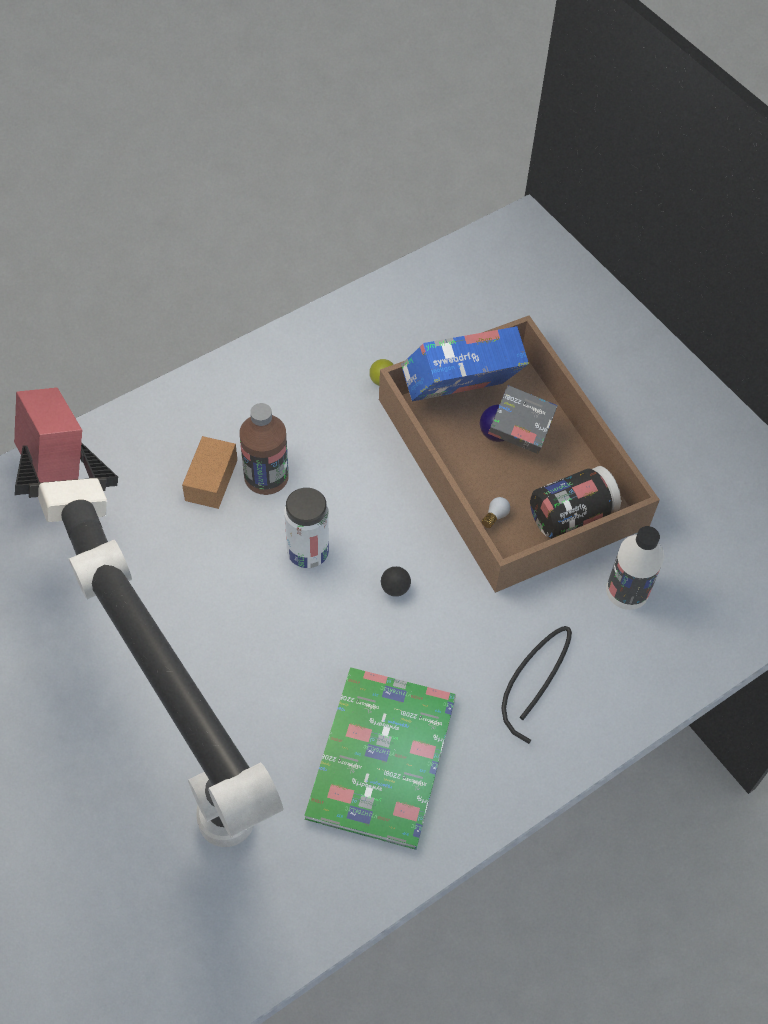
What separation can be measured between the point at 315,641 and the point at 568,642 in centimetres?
35.2

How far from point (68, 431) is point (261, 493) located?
311 mm

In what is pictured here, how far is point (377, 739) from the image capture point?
1719 mm

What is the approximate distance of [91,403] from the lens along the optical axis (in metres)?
3.17

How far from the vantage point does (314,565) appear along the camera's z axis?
1.86m

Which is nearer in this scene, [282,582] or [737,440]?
[282,582]

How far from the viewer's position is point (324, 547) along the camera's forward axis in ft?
6.04

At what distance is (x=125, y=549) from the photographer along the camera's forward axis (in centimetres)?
188.0

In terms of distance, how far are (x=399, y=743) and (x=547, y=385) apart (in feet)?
2.14

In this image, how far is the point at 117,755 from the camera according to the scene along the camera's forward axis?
1712mm

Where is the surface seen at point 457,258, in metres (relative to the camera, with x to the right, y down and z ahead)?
(0.124, -0.428, 2.205)

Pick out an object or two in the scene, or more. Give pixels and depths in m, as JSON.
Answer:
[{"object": "book", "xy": [381, 758], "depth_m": 1.705}]

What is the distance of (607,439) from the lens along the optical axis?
1.93 m

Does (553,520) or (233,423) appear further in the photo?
(233,423)

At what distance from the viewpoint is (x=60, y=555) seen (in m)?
1.87

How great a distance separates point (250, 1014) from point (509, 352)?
986 millimetres

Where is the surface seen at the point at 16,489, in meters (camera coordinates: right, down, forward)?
(-0.480, -0.029, 1.705)

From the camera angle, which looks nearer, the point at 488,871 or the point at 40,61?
the point at 488,871
